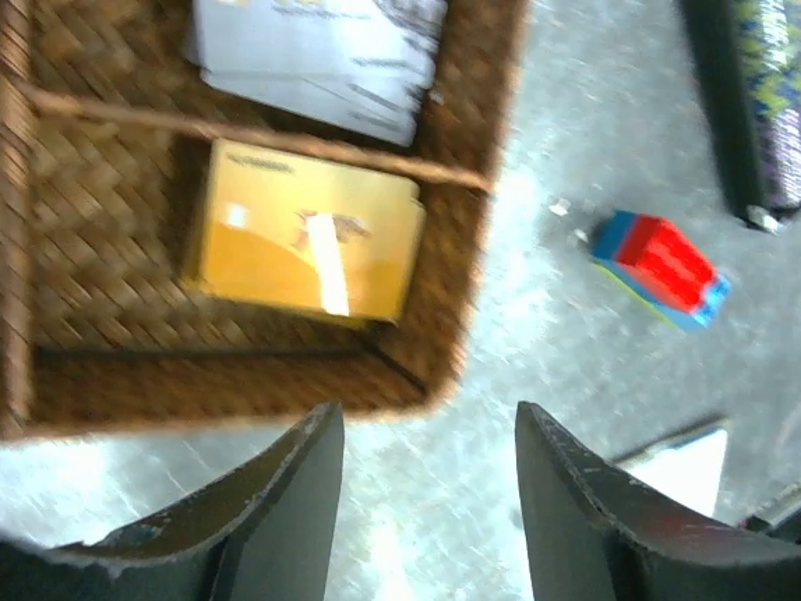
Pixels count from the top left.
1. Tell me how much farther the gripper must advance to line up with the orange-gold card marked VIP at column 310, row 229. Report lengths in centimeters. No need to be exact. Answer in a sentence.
Projected onto the approach axis, the distance from the fingertips to the orange-gold card marked VIP at column 310, row 229 comes to 11 centimeters.
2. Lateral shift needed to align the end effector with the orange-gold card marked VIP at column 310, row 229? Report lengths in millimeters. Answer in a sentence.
I need to move sideways to line up with the orange-gold card marked VIP at column 310, row 229, and the move is 49 millimeters left.
